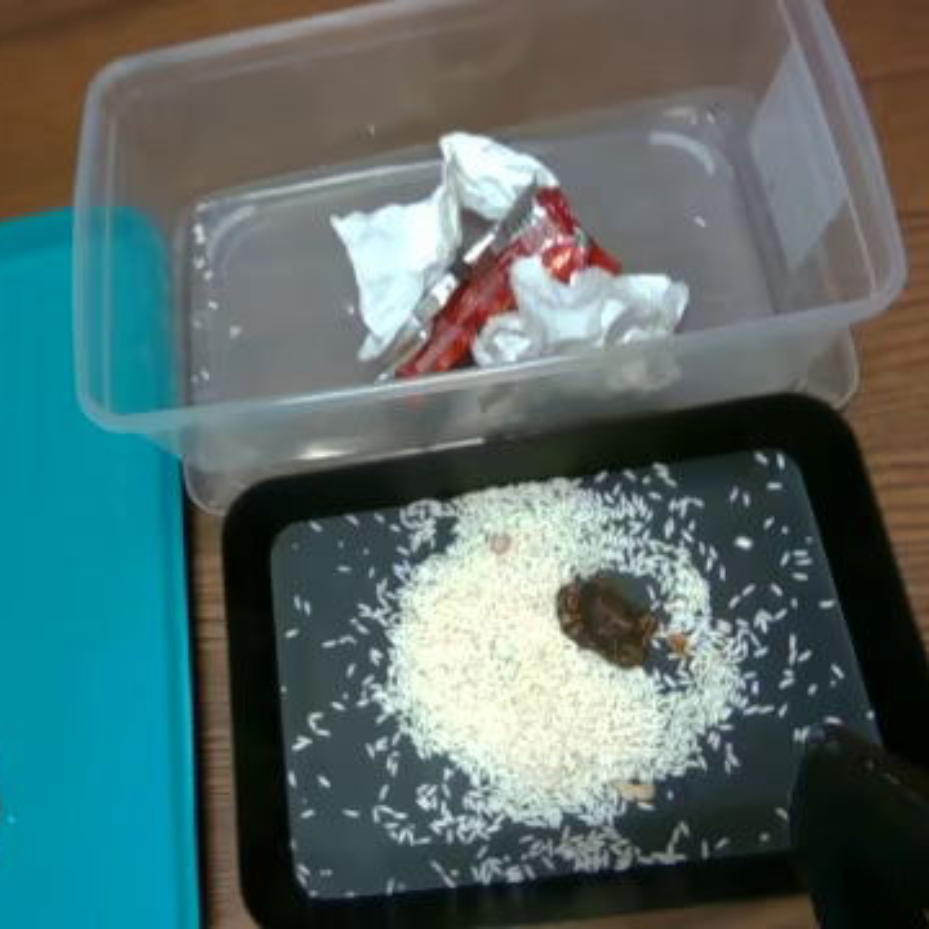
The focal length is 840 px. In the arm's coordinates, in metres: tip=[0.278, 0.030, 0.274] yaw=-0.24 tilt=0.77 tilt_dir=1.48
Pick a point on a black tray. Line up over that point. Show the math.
Black tray: pixel (793, 427)
Where the gripper would land: (482, 754)
Error right in the image ≈ 0.141 m
Error up in the image ≈ 0.135 m
Image right, in the arm's axes = (cos(yaw), sin(yaw)) = (cos(-0.24), sin(-0.24)) = (0.971, -0.238)
Image up, in the arm's axes = (-sin(yaw), cos(yaw)) = (0.238, 0.971)
Move = error right · image right + error up · image up = 0.141 · (0.971, -0.238) + 0.135 · (0.238, 0.971) = (0.169, 0.098) m
New position = tip + move = (0.278, 0.030) + (0.169, 0.098) = (0.447, 0.128) m
Length of the move = √(0.169² + 0.098²) = 0.195 m
Lined up before moving (within 0.02 m)? 0.195 ≥ 0.02, so no
